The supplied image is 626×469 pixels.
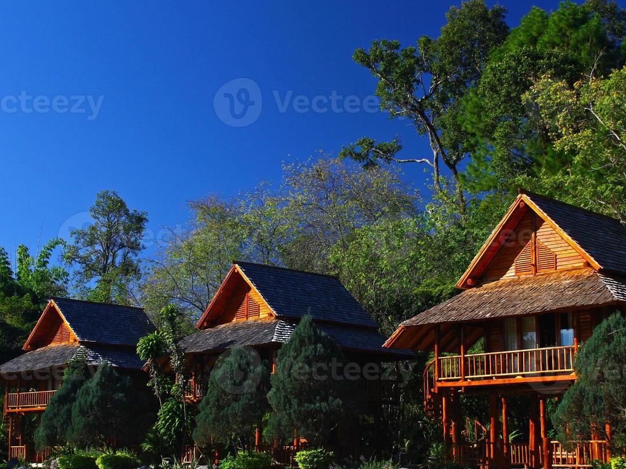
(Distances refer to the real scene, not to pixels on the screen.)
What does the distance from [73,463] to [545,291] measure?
58.8ft

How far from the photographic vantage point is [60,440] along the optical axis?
111ft

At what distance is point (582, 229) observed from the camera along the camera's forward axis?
90.1 feet

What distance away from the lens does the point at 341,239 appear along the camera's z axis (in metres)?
49.0

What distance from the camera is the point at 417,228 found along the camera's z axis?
43.3 m

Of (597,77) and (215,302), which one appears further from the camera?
(597,77)

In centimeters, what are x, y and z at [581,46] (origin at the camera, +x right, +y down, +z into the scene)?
(1461, -1025, 4693)

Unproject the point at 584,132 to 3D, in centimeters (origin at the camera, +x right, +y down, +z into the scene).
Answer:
(1129, -423, 3580)

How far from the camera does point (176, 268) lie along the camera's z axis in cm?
4999

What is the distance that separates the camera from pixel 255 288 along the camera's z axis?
3211cm

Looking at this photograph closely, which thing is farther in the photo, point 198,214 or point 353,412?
point 198,214

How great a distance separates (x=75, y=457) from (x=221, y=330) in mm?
7191

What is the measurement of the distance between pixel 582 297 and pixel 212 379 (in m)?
12.1

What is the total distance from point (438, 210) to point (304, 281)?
11418 mm

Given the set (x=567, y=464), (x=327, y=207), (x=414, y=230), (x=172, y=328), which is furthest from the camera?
(x=327, y=207)

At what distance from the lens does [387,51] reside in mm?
54727

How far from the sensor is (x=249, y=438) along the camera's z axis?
29.1 meters

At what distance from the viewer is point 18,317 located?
52.5 m

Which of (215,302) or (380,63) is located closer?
(215,302)

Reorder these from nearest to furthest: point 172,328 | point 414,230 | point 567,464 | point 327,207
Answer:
point 567,464
point 172,328
point 414,230
point 327,207

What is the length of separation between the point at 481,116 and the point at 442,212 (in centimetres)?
809

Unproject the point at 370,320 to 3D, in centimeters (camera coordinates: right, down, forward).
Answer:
(233, 352, 3439)

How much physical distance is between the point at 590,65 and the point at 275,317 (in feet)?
80.1
